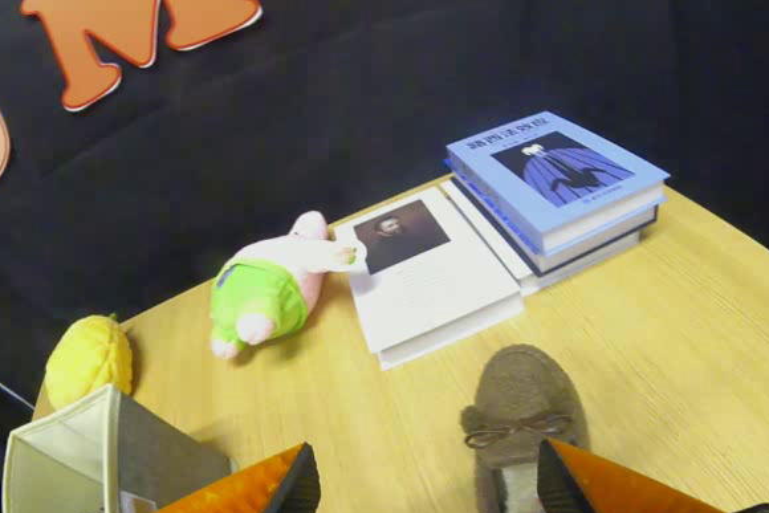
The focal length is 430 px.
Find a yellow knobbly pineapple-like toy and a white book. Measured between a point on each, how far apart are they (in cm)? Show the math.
Yellow knobbly pineapple-like toy: at (89, 358), depth ≈ 44.2 cm
White book: at (427, 288), depth ≈ 45.5 cm
Difference in the image plane ≈ 46.4 cm
Depth difference = 45.5 - 44.2 = 1.3 cm
Straight-line distance = √(difference in the image plane² + depth difference²) = √(46.4² + 1.3²) = 46.4 cm
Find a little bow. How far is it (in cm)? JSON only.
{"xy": [495, 434], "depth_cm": 26.1}
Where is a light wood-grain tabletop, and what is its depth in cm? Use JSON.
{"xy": [733, 334], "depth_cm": 32.6}
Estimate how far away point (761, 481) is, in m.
0.214
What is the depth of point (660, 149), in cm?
85.2
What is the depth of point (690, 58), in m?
0.670
